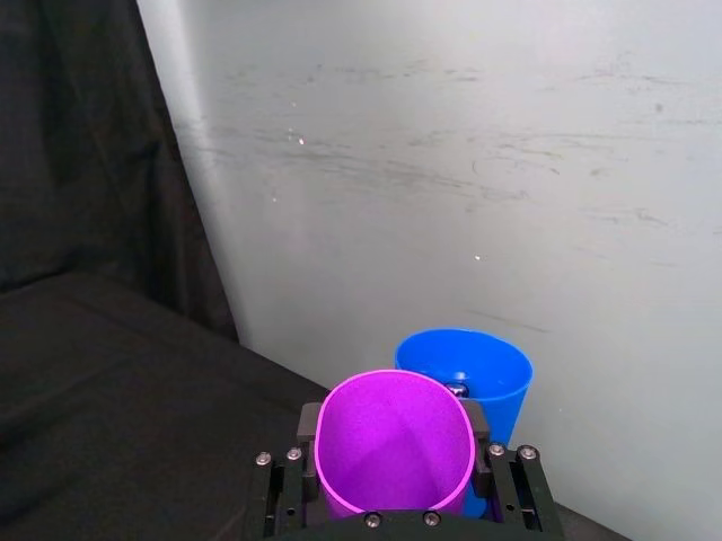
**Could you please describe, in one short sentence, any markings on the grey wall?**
The wall has dark, mostly horizontal scuffs and scratches.

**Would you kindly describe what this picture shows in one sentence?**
A black gripper holds a purple cup in front of a blue cup, with a scuffed grey wall behind them and dark fabric to the left.

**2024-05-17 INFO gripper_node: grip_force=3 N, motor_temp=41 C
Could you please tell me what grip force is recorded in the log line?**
3 N

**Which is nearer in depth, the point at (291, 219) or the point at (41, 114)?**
The point at (41, 114).

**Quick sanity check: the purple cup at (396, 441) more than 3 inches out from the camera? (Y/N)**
Y.

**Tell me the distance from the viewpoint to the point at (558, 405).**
Approximately 25.3 inches.

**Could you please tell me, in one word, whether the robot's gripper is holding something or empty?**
Holding

